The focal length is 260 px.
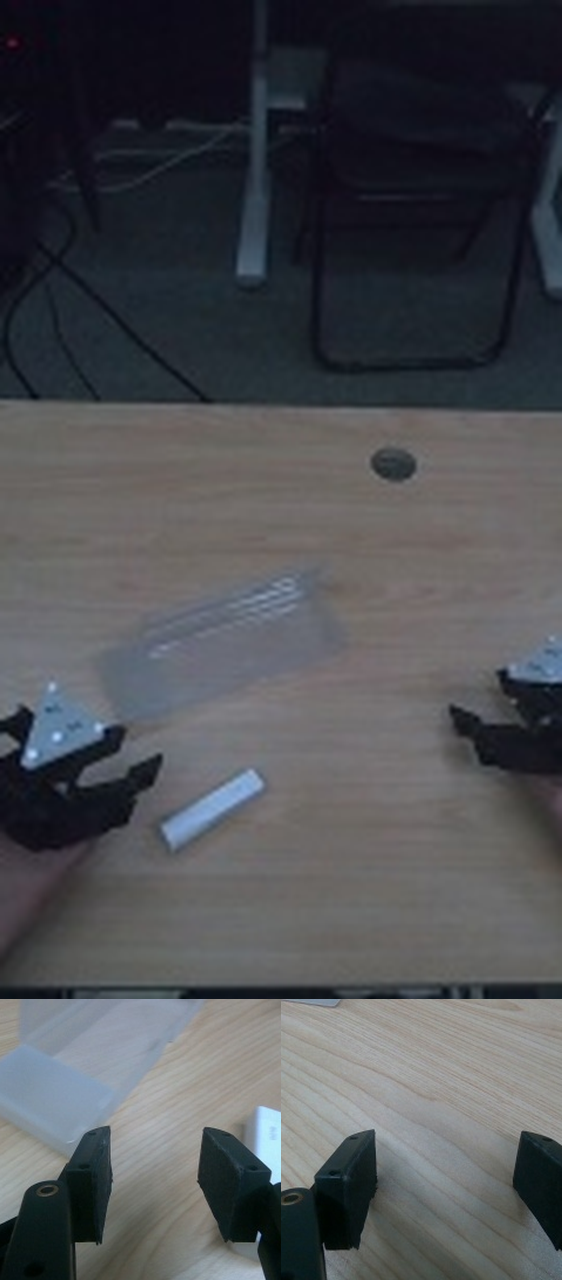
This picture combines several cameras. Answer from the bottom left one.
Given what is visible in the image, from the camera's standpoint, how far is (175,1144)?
165 mm

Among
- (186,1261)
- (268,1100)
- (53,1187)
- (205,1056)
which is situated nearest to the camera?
(53,1187)

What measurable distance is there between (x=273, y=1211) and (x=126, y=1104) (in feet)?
0.42

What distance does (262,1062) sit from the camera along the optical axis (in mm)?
221

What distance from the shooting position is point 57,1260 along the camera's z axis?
0.05 meters

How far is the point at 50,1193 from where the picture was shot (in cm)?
6.9

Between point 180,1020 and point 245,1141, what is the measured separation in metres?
0.14

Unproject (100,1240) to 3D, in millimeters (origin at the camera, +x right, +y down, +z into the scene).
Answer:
(-13, 32, 80)

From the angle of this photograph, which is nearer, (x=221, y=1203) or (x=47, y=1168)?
(x=221, y=1203)

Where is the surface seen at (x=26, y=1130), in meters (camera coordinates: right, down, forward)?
(-0.069, -0.006, 0.153)

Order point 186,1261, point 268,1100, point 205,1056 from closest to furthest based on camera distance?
point 186,1261
point 268,1100
point 205,1056

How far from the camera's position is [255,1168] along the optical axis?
7.4 cm

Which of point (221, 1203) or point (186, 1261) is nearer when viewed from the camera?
point (221, 1203)

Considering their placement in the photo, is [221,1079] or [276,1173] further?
[221,1079]

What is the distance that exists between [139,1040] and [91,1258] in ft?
0.56

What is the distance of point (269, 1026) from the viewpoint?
255mm

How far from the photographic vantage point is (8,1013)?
0.22m

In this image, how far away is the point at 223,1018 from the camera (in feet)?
0.83

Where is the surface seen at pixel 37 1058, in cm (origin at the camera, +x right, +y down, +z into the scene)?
(-6.4, -5.0, 15.6)

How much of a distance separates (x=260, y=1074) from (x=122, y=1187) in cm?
15.1

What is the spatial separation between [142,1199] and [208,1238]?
1.58 inches

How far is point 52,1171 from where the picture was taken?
144 millimetres

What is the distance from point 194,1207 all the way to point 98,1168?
83 millimetres
